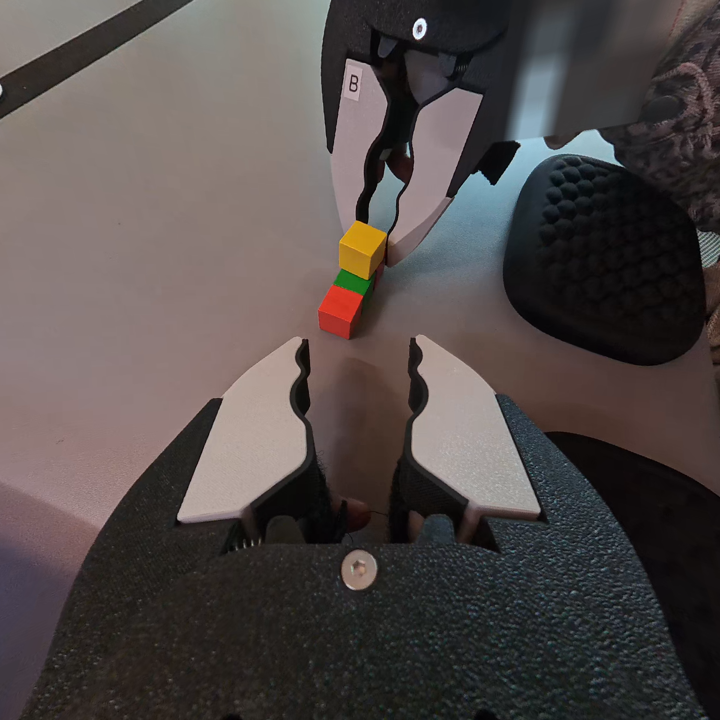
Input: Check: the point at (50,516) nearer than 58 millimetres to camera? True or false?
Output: False.
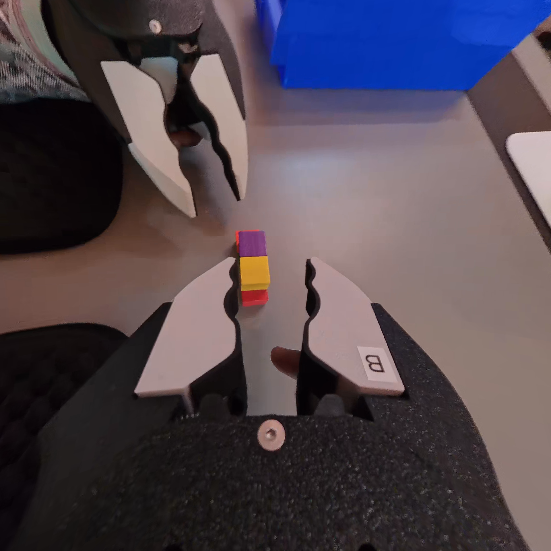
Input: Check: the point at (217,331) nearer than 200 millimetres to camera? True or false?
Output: True.
